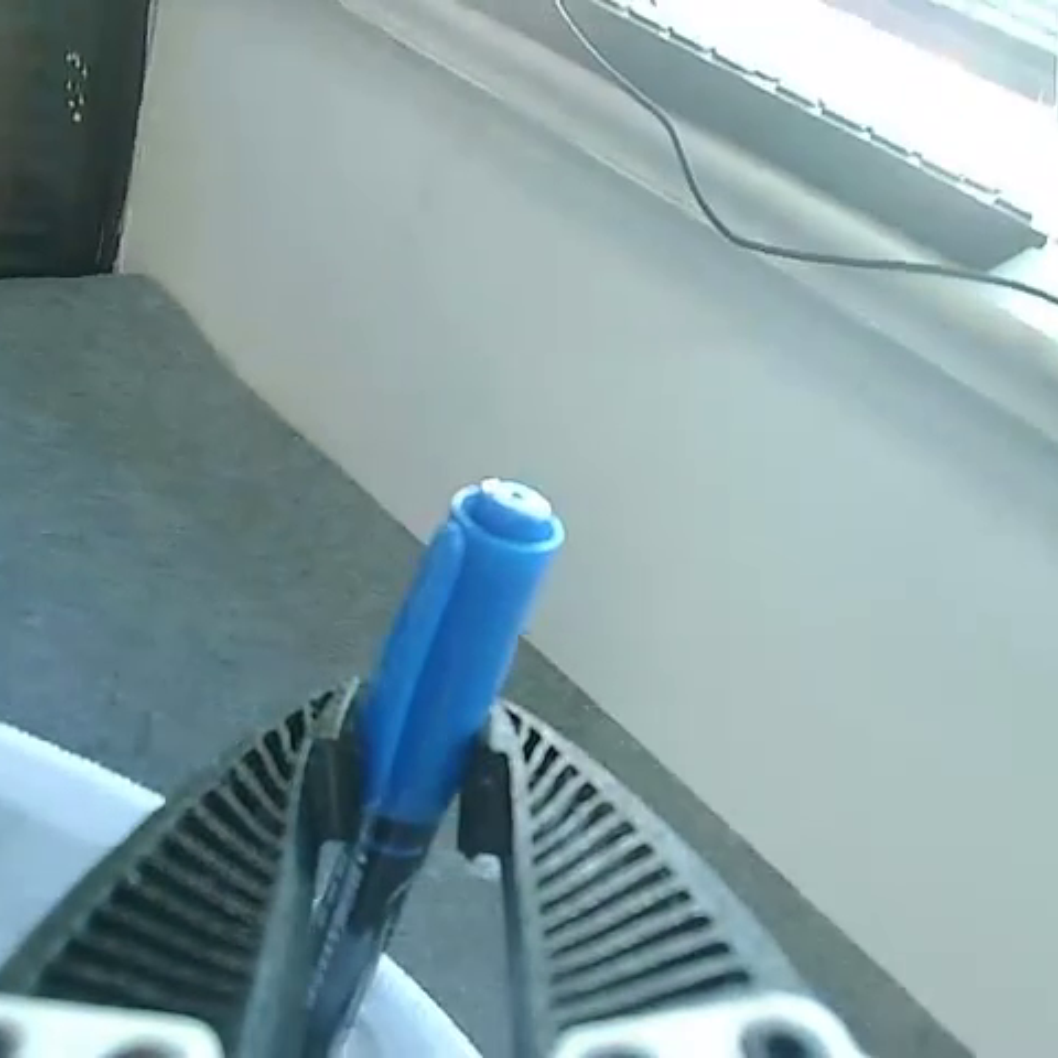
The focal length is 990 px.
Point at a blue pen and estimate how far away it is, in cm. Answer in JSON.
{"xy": [450, 649], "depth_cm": 11.3}
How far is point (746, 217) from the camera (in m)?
0.371
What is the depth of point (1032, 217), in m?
0.335
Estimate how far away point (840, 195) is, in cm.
35.6
